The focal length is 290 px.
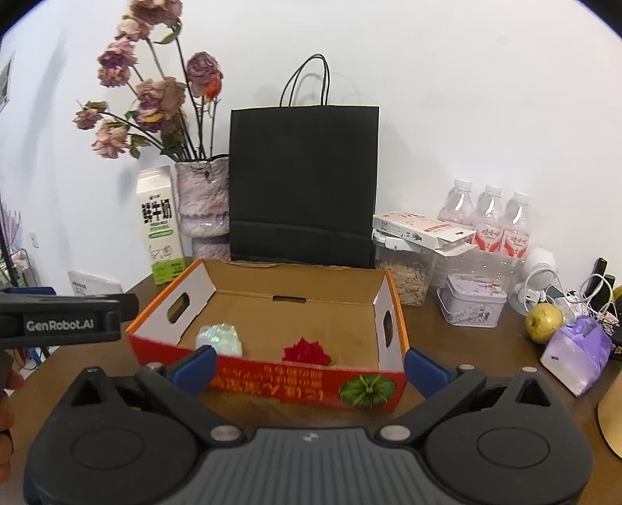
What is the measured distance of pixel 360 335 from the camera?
422mm

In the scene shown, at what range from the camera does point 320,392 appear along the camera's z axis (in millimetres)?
287

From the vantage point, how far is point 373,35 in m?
0.374

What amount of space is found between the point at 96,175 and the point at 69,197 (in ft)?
0.782

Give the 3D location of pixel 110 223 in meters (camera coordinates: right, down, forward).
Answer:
(-0.636, -0.181, 0.743)

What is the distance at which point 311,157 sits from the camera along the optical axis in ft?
1.359

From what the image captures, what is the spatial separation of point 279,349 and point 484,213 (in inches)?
16.79

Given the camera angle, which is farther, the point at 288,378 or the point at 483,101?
the point at 483,101

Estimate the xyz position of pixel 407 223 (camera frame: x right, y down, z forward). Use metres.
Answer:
(0.149, -0.088, 0.426)

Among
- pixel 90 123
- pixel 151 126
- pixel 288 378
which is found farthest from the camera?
pixel 90 123

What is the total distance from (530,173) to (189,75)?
608 millimetres

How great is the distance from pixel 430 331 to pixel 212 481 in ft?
1.434

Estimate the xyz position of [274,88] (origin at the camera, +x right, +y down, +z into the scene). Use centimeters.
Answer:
(-7.2, -37.3, 46.9)

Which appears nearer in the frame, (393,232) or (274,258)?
(393,232)

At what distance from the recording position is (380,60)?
1.298 feet

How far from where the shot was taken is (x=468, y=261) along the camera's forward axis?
471 mm

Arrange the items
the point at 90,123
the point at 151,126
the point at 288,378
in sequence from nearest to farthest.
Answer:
the point at 288,378 → the point at 151,126 → the point at 90,123

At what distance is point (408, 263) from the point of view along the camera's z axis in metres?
0.470

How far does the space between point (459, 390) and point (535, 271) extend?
49.2cm

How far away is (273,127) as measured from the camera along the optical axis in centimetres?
41.0

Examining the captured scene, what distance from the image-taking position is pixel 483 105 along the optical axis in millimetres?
380

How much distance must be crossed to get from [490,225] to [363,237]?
24.5 centimetres

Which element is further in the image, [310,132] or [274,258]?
[274,258]
